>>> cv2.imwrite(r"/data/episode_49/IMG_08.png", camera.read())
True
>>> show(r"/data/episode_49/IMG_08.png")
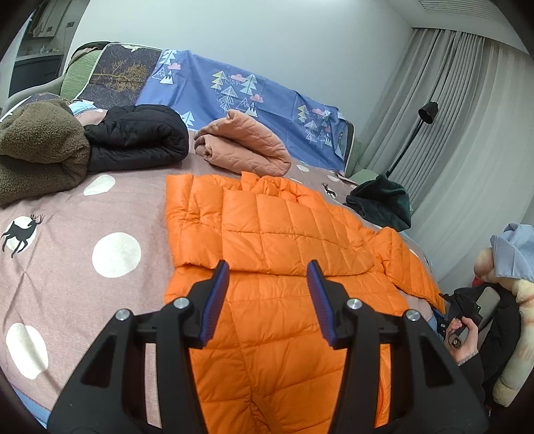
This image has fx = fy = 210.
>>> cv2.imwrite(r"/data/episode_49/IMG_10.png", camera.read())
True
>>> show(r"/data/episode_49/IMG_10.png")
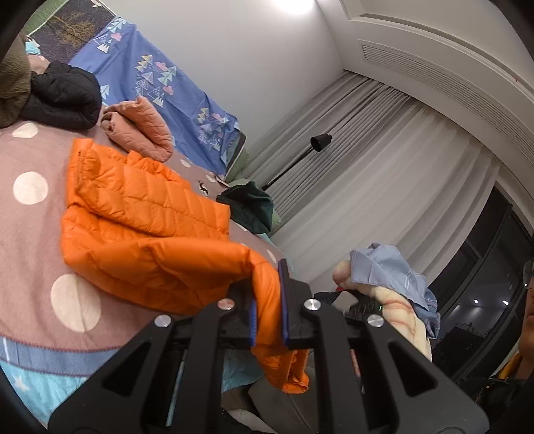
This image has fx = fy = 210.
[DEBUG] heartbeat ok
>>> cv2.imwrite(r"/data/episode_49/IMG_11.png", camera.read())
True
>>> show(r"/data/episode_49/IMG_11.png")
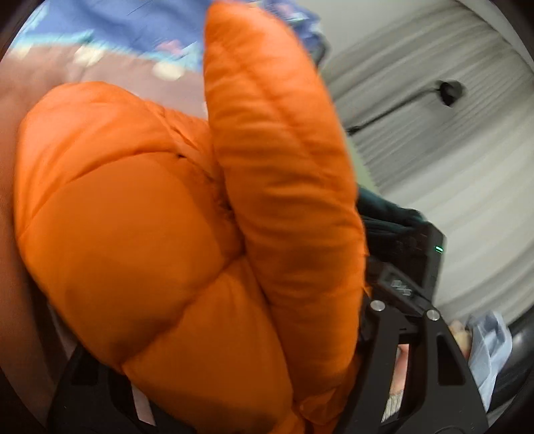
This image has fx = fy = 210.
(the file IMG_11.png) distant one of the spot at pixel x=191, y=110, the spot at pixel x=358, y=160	The spot at pixel x=358, y=160.
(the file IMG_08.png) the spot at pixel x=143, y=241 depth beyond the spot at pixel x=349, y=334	0.16m.
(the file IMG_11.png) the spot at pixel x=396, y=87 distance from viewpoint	0.82m.
